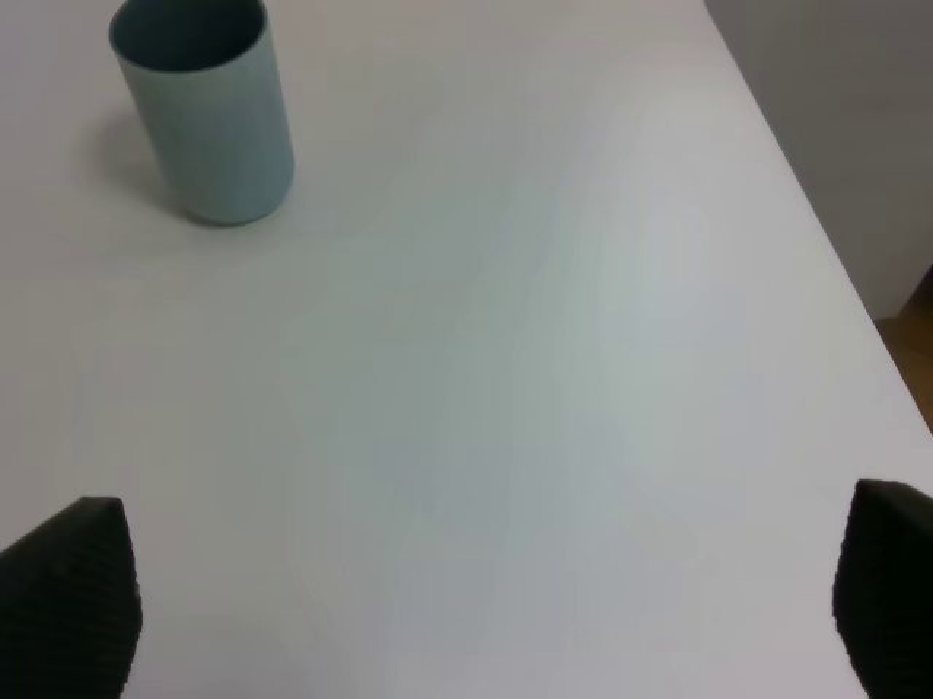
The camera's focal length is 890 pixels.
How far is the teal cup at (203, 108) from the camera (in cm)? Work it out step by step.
True size ~ 6.6 cm
Opposite edges: (142, 121), (282, 93)
Size in pixels = sqrt((282 - 142)**2 + (121 - 93)**2) = 143 px
Distance = focal length * true size / size in pixels = 890 * 6.6 / 143 = 41.1 cm
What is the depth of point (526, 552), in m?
0.367
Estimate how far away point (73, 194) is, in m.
0.482
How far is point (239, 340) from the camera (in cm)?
42.8
